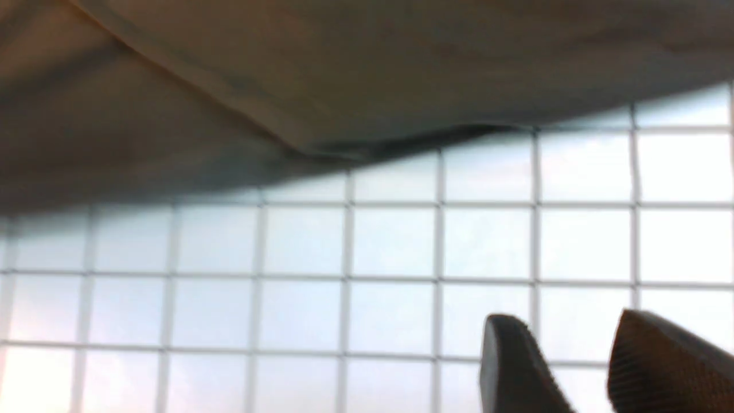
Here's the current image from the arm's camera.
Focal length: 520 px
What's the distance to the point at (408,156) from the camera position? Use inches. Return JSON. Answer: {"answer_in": 11.0}
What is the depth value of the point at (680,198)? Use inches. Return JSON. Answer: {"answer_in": 10.2}
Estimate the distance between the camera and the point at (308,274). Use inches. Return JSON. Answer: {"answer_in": 11.1}
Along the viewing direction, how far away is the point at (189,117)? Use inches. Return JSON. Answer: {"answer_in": 11.6}
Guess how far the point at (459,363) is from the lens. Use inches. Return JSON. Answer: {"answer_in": 10.4}
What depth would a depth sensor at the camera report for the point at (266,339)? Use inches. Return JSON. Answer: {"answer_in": 11.0}
